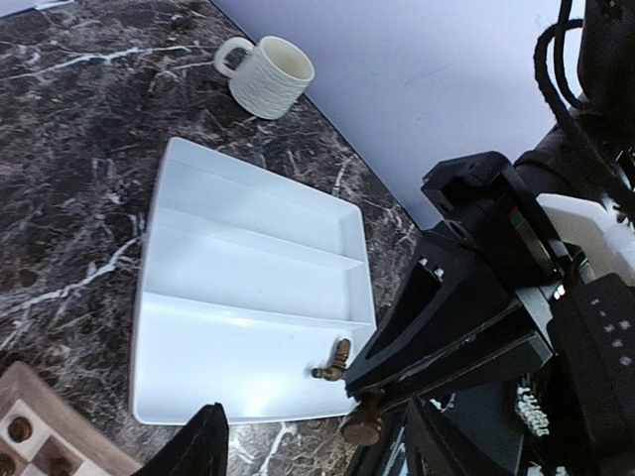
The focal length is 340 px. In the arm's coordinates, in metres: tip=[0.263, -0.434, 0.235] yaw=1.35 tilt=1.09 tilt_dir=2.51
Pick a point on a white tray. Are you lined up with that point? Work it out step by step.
White tray: pixel (254, 282)
Where the gripper would land if lowered straight down: (158, 410)
Error right in the image: about 0.084 m
Error up in the image: about 0.142 m
Image right, in the arm's axes = (cos(yaw), sin(yaw)) = (cos(1.35), sin(1.35)) = (0.219, 0.976)
Image up, in the arm's axes = (-sin(yaw), cos(yaw)) = (-0.976, 0.219)
Move = error right * image right + error up * image up = 0.084 * (0.219, 0.976) + 0.142 * (-0.976, 0.219) = (-0.120, 0.113) m
New position = tip + move = (0.263, -0.434) + (-0.120, 0.113) = (0.143, -0.321) m
Length of the move = sqrt((-0.120)^2 + 0.113^2) = 0.165 m
Lined up (within 0.02 m)? 0.165 >= 0.02, so no
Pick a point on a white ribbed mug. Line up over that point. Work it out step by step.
White ribbed mug: pixel (274, 73)
Where the gripper would land if lowered straight down: (158, 410)
Error right in the image: about 0.043 m
Error up in the image: about 0.389 m
Image right, in the arm's axes = (cos(yaw), sin(yaw)) = (cos(1.35), sin(1.35)) = (0.219, 0.976)
Image up, in the arm's axes = (-sin(yaw), cos(yaw)) = (-0.976, 0.219)
Move = error right * image right + error up * image up = 0.043 * (0.219, 0.976) + 0.389 * (-0.976, 0.219) = (-0.370, 0.127) m
New position = tip + move = (0.263, -0.434) + (-0.370, 0.127) = (-0.107, -0.307) m
Length of the move = sqrt((-0.370)^2 + 0.127^2) = 0.391 m
Lined up before the move (within 0.02 m)? 0.391 >= 0.02, so no
